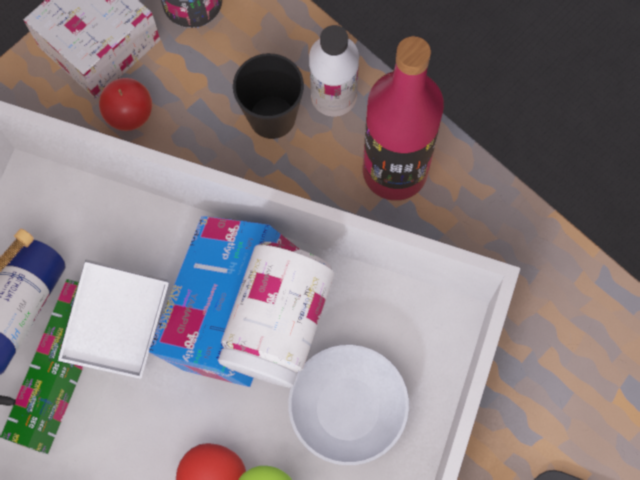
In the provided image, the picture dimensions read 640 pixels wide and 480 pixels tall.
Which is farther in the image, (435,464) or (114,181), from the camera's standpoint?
(114,181)

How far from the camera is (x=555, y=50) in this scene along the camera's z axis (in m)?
2.187

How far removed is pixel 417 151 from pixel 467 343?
0.758ft

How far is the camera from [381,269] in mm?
1245

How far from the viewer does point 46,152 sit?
126.2cm

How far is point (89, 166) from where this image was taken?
125.6 cm

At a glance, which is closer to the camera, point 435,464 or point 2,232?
point 435,464

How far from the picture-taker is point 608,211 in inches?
82.23

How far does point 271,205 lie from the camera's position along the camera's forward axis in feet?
3.814

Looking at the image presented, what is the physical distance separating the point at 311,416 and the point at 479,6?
4.141 feet

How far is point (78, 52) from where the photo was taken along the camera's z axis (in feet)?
4.111

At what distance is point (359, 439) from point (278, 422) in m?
0.089

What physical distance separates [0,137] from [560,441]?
0.702m

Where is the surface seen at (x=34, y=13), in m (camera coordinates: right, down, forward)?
(-0.326, -0.259, 1.268)

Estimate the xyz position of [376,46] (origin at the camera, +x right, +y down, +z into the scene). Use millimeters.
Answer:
(112, -382, 2193)

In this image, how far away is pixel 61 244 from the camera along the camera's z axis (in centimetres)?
125.8
